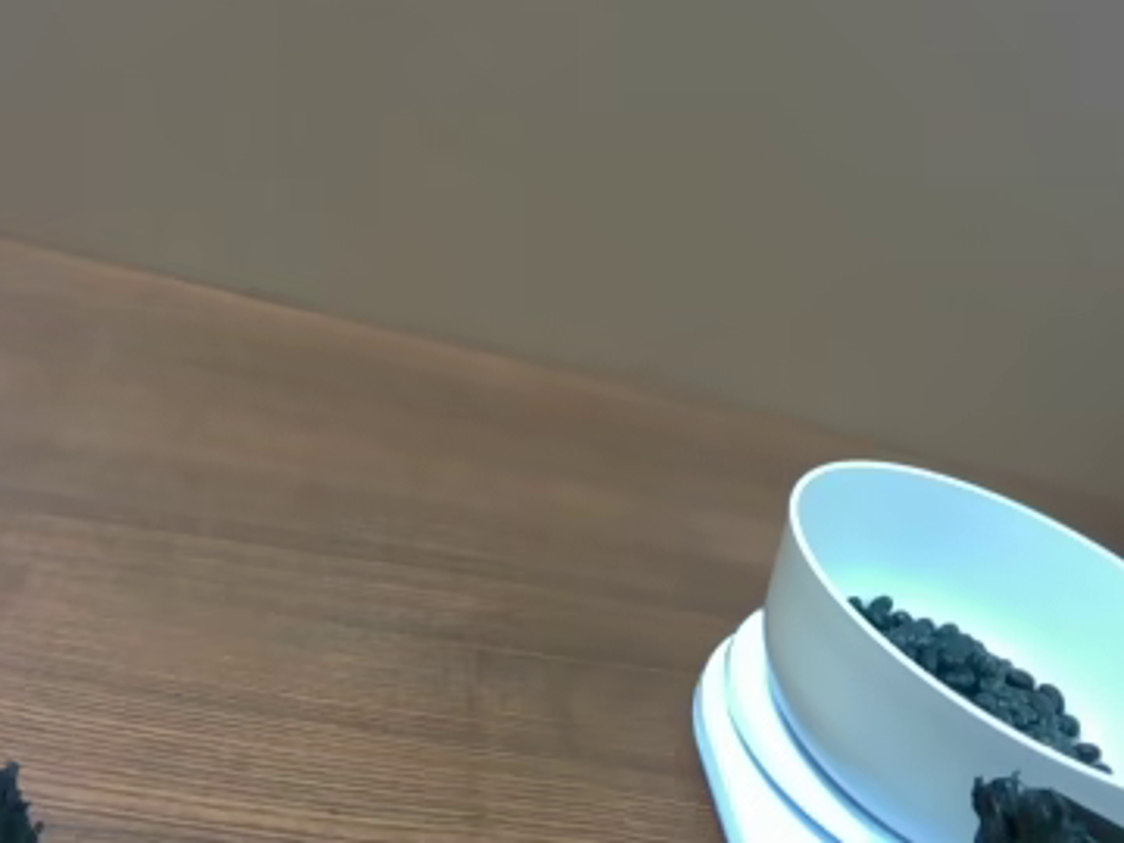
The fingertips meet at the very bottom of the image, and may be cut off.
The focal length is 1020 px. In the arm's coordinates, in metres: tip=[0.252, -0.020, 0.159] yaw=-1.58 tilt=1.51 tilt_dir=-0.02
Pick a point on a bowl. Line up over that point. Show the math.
Bowl: pixel (1025, 691)
Spot straight below the gripper: below the picture
Offset right in the picture: about 0.220 m
Offset up in the picture: about 0.216 m
Picture right, in the arm's axes = (cos(yaw), sin(yaw)) = (cos(-1.58), sin(-1.58)) = (-0.009, -1.000)
Picture up, in the arm's axes = (-sin(yaw), cos(yaw)) = (1.000, -0.009)
Move = offset right * picture right + offset up * picture up = 0.220 * (-0.009, -1.000) + 0.216 * (1.000, -0.009) = (0.214, -0.222) m
Target = tip + move = (0.252, -0.020) + (0.214, -0.222) = (0.466, -0.242) m
Distance to move = sqrt(0.214^2 + (-0.222)^2) = 0.308 m
Lined up before moving (within 0.02 m)? 0.308 >= 0.02, so no
